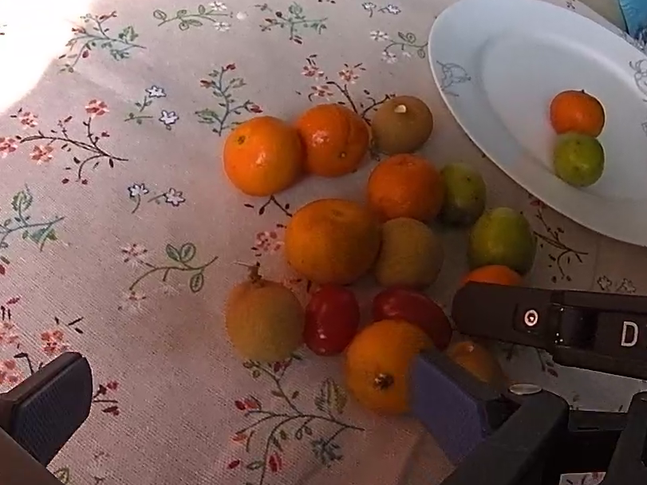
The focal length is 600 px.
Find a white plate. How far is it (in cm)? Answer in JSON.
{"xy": [503, 55], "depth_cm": 33.4}
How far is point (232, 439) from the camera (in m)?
0.181
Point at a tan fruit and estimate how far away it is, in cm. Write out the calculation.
Location: (411, 257)
Edge pixels: (403, 286), (417, 220)
Span in the image = √((417 − 403)² + (286 − 220)²) = 67 px
Actual span ≈ 2.5 cm
Depth = focal length × actual span / span in the image = 600 × 2.5 / 67 = 22.4 cm
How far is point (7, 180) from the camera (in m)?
0.236
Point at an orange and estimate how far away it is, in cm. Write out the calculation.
Location: (264, 149)
Edge pixels: (226, 174), (300, 138)
Span in the image = √((300 − 226)² + (174 − 138)²) = 82 px
Actual span ≈ 3.3 cm
Depth = focal length × actual span / span in the image = 600 × 3.3 / 82 = 24.1 cm
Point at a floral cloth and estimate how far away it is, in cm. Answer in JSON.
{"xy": [7, 192], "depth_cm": 23.2}
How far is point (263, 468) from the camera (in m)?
0.175
